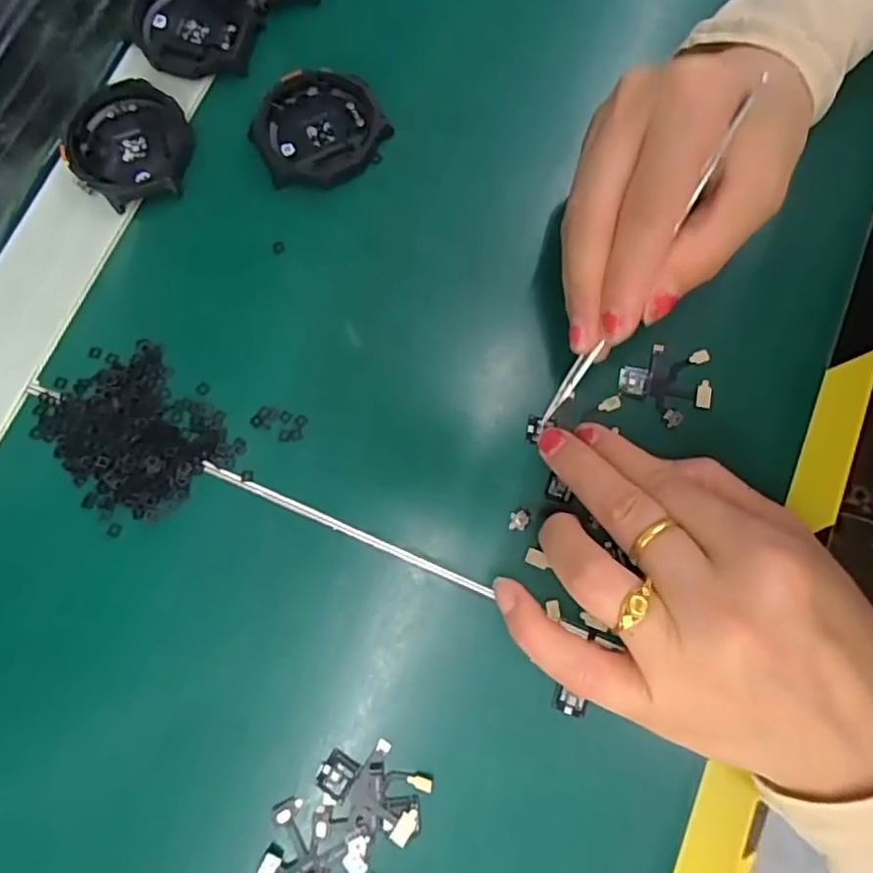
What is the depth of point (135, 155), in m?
0.252
